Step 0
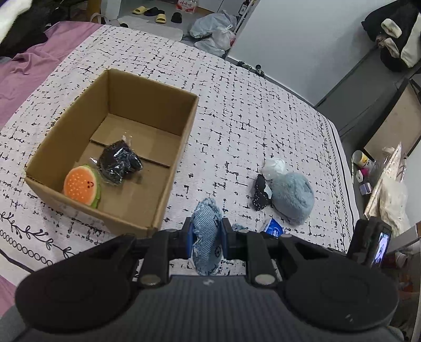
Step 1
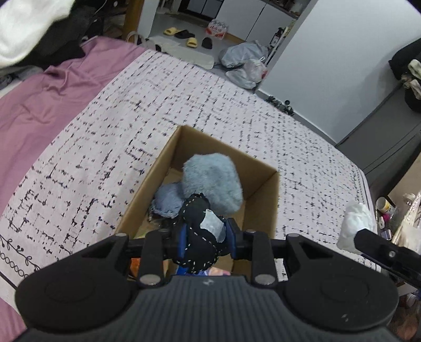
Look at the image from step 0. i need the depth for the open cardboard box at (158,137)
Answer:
Maybe 12.3 inches.
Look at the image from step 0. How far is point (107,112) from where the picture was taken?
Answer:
Close to 11.6 inches.
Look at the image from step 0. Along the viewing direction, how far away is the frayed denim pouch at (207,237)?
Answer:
Close to 5.2 inches.
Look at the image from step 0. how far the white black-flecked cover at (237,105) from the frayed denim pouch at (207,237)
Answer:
15.1 inches
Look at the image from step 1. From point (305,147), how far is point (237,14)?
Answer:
The distance is about 90.6 inches.
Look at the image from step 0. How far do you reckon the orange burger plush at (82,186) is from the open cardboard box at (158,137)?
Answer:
Roughly 5.9 inches in a straight line.
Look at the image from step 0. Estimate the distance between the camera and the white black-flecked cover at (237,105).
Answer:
The white black-flecked cover at (237,105) sits about 17.5 inches away.
